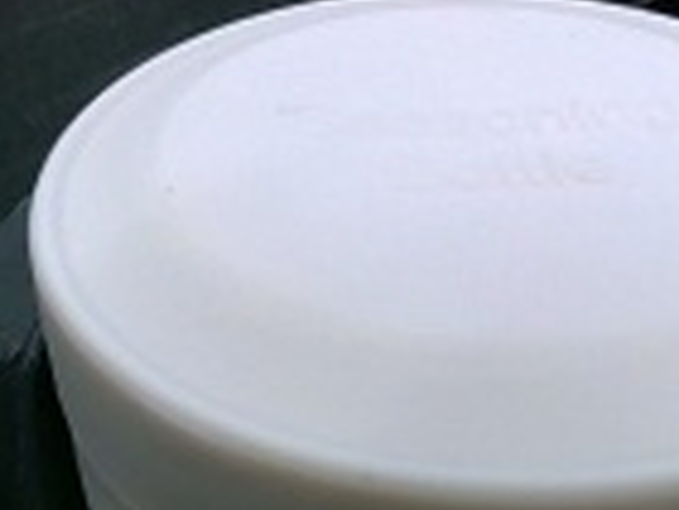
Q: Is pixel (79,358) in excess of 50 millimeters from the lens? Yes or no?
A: Yes
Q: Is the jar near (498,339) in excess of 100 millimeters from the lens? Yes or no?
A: No
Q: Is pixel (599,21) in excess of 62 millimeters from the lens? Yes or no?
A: Yes
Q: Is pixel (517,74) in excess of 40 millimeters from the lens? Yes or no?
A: Yes
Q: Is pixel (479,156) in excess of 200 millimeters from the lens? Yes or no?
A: No
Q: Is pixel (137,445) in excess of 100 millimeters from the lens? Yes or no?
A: No
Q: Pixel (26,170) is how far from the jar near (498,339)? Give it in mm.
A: The direct distance between the jar near (498,339) and pixel (26,170) works out to 136 millimeters.
